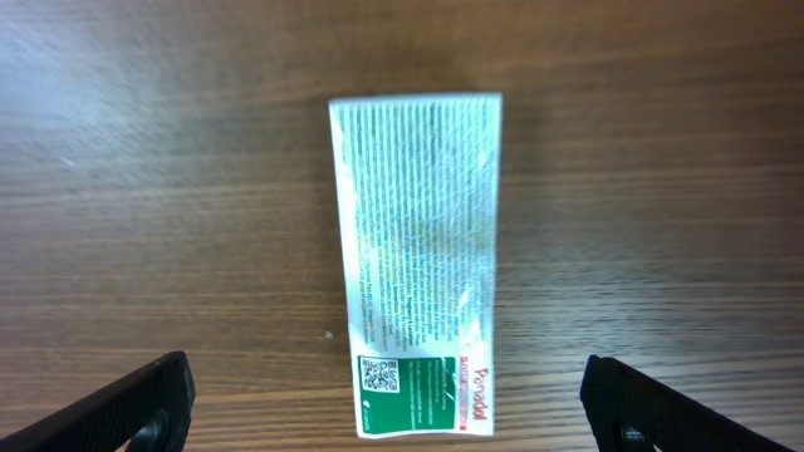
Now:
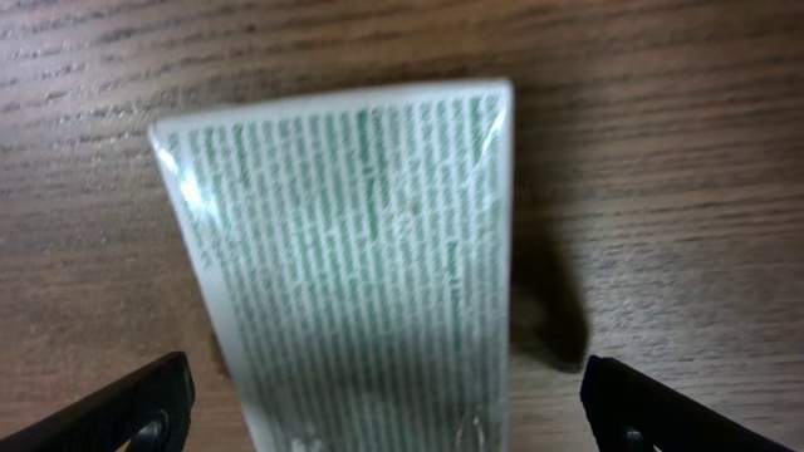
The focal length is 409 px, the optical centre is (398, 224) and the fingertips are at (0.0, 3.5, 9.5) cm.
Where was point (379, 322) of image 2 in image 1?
[430, 211]
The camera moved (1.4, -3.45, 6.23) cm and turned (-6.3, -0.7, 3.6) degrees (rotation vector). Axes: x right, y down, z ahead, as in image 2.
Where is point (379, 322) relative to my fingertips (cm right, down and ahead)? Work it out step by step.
Match in image 1: (430, 211)
Lens distortion: small
With the camera's turn undone = (430, 211) rotated by (6.3, 0.7, -3.6) degrees = (433, 163)
Shift in y = 163 - 322 = -159 px
Pixels from centre = 163 - 224 = -61 px
Depth = (focal length * move down - pixels from centre * move ahead) / shift = (409 * (-3.45) - (-61) * 6.23) / (-159) = (-1411.05 - (-380.03)) / (-159) = -1031.02 / (-159) = 6.5 cm
Right of the camera = (x - centre x) * depth / focal length = (379 - 398) * 6.5 / 409 = -0.3 cm
Down from the camera = (y - centre y) * depth / focal length = (322 - 224) * 6.5 / 409 = 1.6 cm
From the fingertips = (right, down, depth) - fingertips = (-0.3, 1.6, 6.5) - (0.0, 3.5, 9.5) = (-0.3, -1.9, -3.0) cm
Between the fingers? no
